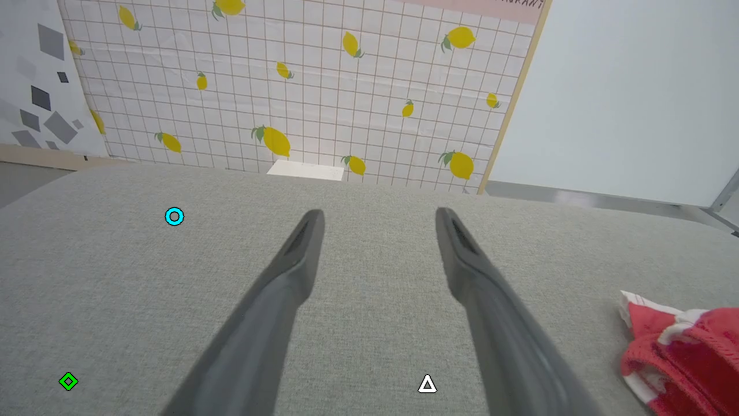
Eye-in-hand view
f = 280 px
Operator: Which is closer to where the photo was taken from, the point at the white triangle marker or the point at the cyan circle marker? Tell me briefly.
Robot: Going with the point at the white triangle marker.
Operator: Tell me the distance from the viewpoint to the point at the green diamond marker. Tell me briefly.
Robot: Around 15.3 centimeters.
